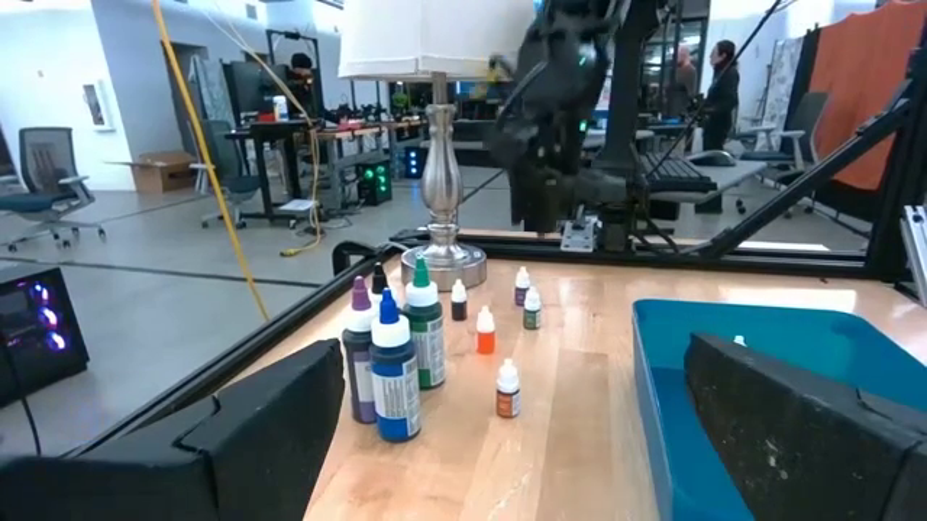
Prompt: If fog creeps into the image from the bottom edge, which of the small bottle seen at (507, 382) or the lamp is swallowed first?
Response: The small bottle

Prompt: Treated as a south-up map, would the lamp lie to the north of the small bottle seen at (507, 382)?
Response: No

Prompt: Which direction in the picture, left or right, would the lamp travel if it were pushed directly toward the gripper?
Response: Right

